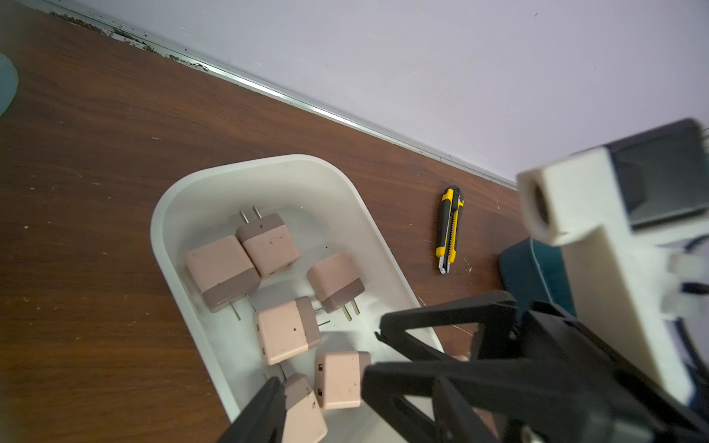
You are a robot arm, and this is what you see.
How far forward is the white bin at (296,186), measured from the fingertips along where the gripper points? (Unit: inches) 7.3
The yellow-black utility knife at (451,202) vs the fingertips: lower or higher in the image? Higher
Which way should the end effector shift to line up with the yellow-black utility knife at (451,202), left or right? right
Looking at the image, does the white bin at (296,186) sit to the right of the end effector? No
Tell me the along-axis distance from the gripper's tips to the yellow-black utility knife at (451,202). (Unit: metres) 0.322
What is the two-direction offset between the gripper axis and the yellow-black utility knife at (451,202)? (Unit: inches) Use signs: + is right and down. [6.2, 1.6]
